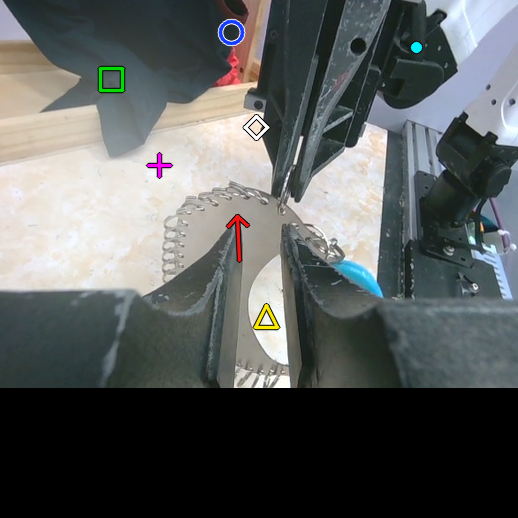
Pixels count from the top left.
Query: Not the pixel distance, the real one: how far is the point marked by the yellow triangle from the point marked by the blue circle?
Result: 13.9 inches
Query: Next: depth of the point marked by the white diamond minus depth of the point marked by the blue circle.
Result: 5.8 inches
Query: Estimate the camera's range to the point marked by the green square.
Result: 17.0 inches
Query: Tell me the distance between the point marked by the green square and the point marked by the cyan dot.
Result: 13.9 inches
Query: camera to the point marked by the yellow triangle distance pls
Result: 13.2 inches
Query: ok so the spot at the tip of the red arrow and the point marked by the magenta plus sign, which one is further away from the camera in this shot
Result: the point marked by the magenta plus sign
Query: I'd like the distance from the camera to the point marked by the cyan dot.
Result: 10.3 inches
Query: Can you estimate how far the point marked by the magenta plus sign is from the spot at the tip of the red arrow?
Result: 12.6 inches
